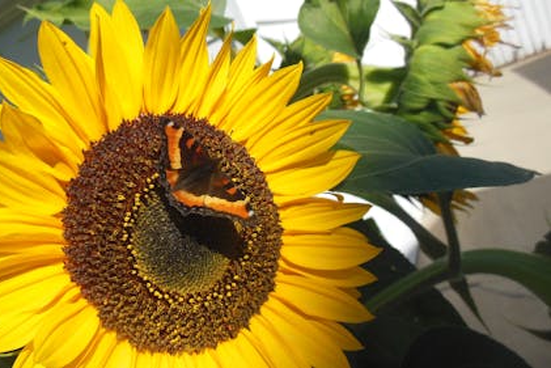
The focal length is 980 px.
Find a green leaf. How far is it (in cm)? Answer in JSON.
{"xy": [411, 160], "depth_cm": 53.2}
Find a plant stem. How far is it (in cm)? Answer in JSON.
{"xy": [450, 235], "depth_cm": 60.8}
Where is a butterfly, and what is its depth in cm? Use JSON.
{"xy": [198, 178], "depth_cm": 48.7}
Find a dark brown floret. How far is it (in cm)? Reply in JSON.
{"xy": [168, 244], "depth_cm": 53.8}
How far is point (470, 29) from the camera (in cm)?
68.3
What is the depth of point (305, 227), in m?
0.536
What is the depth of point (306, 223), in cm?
53.6
